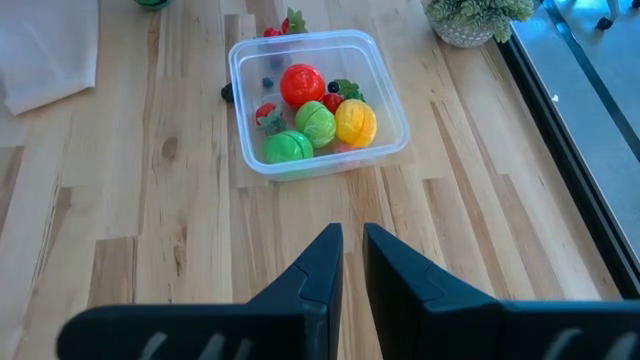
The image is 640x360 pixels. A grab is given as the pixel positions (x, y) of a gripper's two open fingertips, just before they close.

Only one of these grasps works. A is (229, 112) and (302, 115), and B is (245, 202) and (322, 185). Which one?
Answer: A

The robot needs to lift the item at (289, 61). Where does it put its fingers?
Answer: [[234, 128], [304, 118]]

